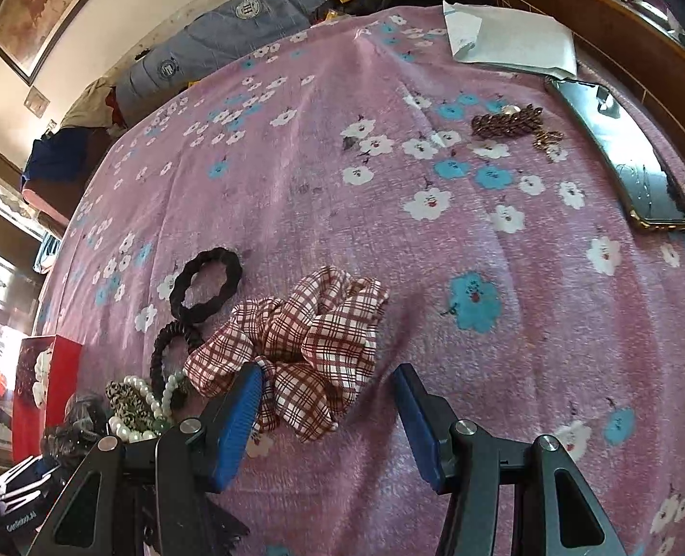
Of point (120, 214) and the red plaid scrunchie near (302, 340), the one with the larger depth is point (120, 214).
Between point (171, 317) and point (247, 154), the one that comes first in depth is point (171, 317).
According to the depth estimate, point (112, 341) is 20 centimeters from the camera.
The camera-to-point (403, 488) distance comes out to 10 centimeters.
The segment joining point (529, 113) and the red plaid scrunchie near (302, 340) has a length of 21 centimeters.
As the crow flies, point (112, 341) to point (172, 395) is 12 centimeters.
